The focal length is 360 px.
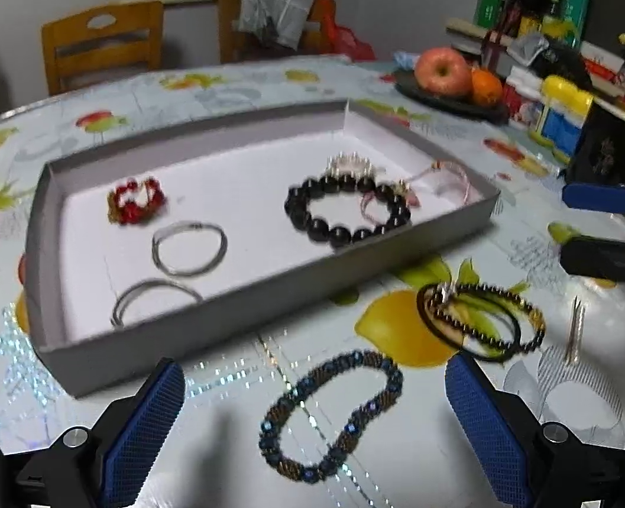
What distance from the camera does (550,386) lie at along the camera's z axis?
15.9 cm

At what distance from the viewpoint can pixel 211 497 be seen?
0.369 ft

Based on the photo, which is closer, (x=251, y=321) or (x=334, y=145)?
(x=251, y=321)

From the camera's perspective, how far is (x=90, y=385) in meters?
0.133

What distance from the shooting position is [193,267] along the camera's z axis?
8.00 inches

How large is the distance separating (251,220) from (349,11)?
1527 mm

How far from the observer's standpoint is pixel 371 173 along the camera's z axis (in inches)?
11.88

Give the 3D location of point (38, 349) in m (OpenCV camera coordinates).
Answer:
(-0.107, 0.036, 0.109)

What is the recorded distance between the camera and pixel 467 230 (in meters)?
0.243

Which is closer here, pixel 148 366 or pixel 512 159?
pixel 148 366

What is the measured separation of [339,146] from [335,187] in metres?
0.089

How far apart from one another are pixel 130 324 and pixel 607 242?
0.203 m

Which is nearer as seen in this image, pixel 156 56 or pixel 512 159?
pixel 512 159

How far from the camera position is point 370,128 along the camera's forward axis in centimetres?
34.1

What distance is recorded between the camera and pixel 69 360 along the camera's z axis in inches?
4.66

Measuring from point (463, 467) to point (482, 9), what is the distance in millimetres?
1210

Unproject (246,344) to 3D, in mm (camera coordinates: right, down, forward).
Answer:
(-32, 43, 170)

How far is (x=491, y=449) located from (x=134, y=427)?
0.091 metres

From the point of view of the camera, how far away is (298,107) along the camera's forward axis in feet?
1.081

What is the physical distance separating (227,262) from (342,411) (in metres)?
0.108

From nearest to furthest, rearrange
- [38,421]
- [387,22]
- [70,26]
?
[38,421] < [70,26] < [387,22]

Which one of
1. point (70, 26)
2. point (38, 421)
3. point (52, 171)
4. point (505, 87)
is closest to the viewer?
point (38, 421)

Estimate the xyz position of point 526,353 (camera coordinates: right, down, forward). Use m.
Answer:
(0.121, 0.056, 0.175)
